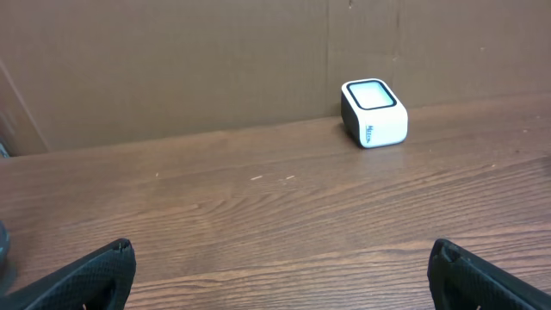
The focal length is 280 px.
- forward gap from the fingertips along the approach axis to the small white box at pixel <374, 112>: 15.4 inches
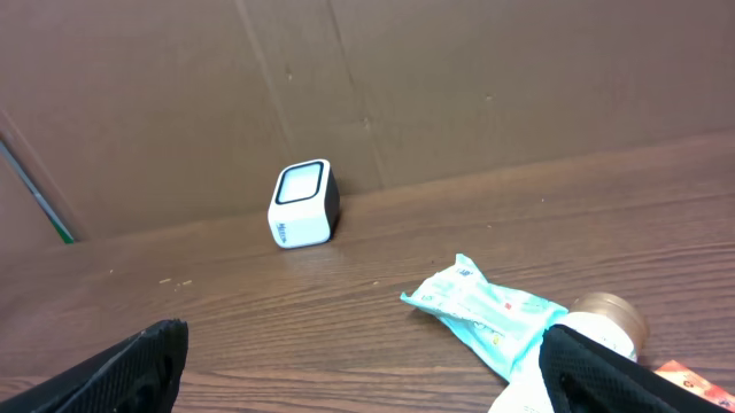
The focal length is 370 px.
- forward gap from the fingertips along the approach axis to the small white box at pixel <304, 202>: 16.2 inches
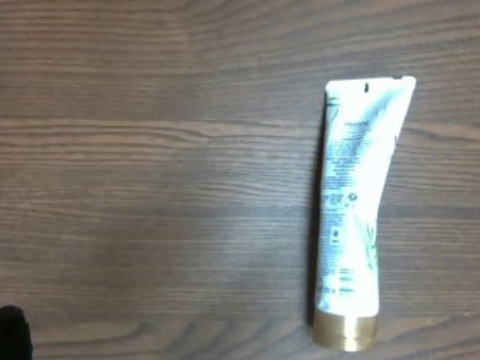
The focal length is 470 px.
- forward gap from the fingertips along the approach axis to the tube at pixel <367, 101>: 11.3 inches
